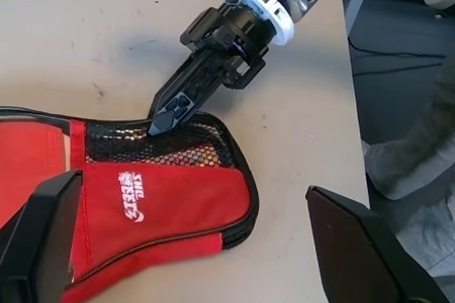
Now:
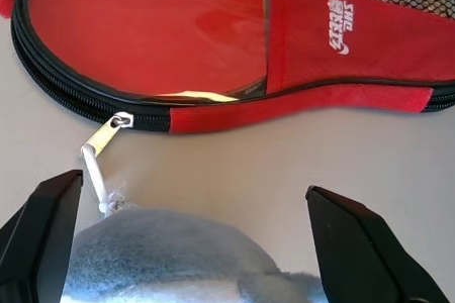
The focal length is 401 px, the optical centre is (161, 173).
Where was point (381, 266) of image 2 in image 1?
on the gripper
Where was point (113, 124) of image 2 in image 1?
hidden
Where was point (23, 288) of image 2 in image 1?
on the gripper
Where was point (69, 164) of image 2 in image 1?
out of view
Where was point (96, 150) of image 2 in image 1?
out of view
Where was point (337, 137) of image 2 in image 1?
[238, 276]
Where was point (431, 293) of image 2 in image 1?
on the gripper
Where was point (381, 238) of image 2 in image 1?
on the gripper
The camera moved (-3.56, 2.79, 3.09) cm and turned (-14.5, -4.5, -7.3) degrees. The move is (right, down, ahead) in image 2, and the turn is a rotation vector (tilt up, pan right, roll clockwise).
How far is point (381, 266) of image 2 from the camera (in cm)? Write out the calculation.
Match in image 1: it moves with the camera, so can't triangulate
Depth ≈ 8.5 cm
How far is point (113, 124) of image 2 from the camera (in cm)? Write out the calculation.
Match in image 1: hidden, so can't triangulate
Depth ≈ 21.7 cm
